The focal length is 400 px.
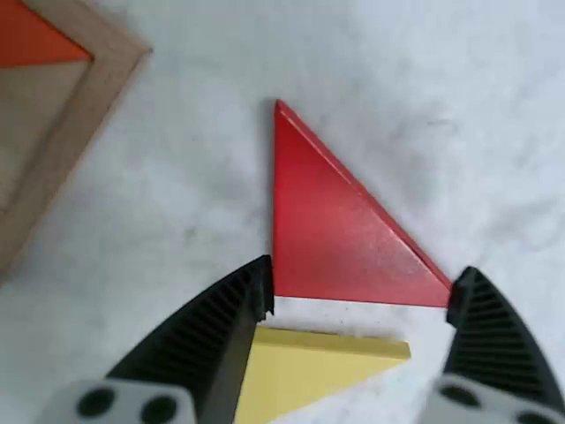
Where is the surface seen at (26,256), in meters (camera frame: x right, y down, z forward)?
(-0.096, 0.016, 0.145)

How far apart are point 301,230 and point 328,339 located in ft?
0.180

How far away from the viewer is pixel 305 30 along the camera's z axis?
0.105m

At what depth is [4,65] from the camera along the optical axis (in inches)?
4.05

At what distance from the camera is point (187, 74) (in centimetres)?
11.2

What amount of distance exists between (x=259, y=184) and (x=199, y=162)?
0.020 m

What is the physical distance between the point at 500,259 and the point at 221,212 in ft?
0.324

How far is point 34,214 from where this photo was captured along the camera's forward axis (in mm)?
135

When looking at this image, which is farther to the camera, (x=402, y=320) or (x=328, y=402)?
(x=328, y=402)

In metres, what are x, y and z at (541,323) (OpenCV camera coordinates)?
(0.097, 0.043, 0.155)

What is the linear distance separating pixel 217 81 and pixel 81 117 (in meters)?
0.041

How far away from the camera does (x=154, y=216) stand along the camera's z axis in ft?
0.445

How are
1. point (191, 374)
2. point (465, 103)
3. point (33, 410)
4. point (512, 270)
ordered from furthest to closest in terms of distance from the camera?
point (33, 410)
point (512, 270)
point (465, 103)
point (191, 374)

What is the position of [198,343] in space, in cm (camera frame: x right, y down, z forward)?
(-2.1, 3.0, 9.2)

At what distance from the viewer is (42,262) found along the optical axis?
0.482 ft

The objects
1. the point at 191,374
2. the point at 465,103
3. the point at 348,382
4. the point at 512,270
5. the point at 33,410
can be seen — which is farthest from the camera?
the point at 33,410

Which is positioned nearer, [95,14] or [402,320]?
[95,14]

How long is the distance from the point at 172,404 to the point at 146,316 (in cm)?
9.5

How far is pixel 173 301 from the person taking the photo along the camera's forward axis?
0.155m

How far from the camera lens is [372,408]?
0.185 metres

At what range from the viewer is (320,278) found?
135mm

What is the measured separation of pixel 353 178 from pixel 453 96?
1.41 inches

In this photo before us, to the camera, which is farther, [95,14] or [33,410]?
[33,410]
